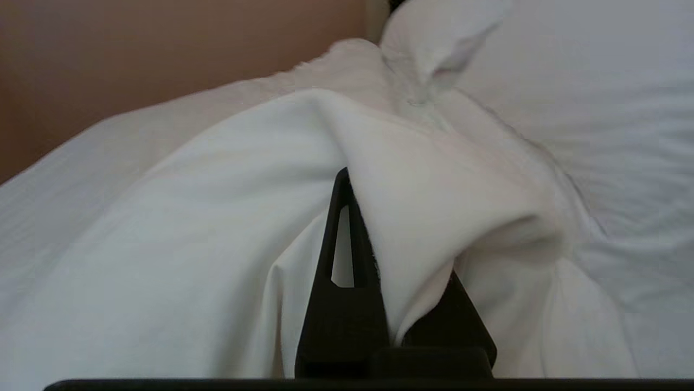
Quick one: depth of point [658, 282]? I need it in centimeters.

Seen from the camera, point [658, 282] lies at a depth of 45.6 centimeters.

